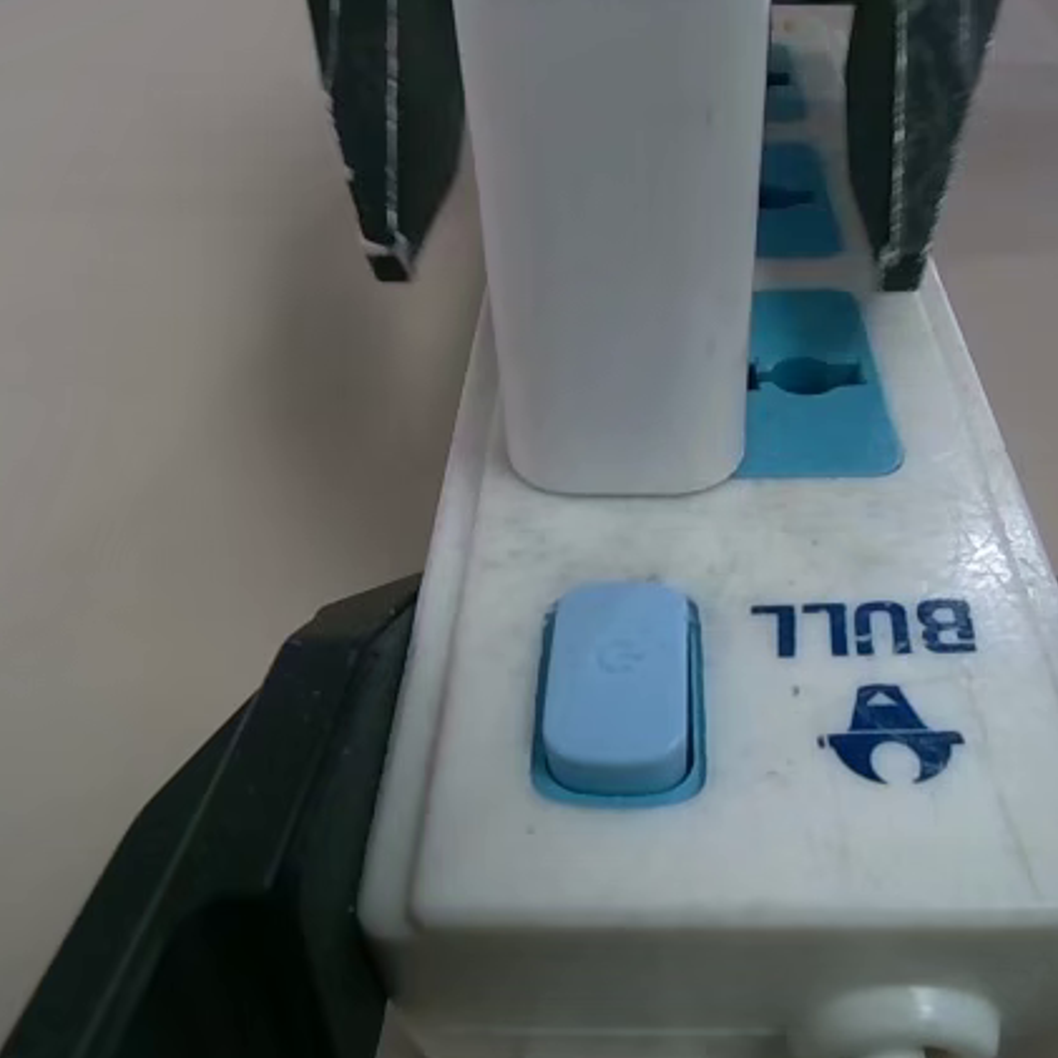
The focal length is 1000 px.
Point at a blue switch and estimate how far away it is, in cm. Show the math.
Location: (619, 684)
Edges: (539, 689), (692, 689)
Size in the image = 692 - 539 = 153 px
True size ≈ 1.2 cm
Distance from the camera = focal length · true size / size in the image = 1000 · 1.2 / 153 = 7.8 cm
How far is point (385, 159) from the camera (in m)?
0.09
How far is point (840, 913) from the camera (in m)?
0.07
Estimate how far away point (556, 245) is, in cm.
8.1
